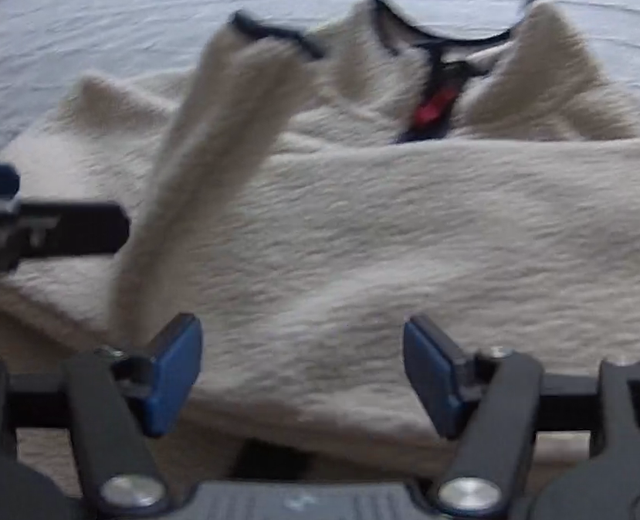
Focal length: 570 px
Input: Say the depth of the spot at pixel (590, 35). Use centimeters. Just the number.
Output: 40.8
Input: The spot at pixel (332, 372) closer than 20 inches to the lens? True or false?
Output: true
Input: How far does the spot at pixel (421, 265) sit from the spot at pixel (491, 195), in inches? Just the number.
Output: 1.9
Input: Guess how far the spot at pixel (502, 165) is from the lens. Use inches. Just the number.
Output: 9.9
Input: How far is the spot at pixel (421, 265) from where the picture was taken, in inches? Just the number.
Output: 8.6
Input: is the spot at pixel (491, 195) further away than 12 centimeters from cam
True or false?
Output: true
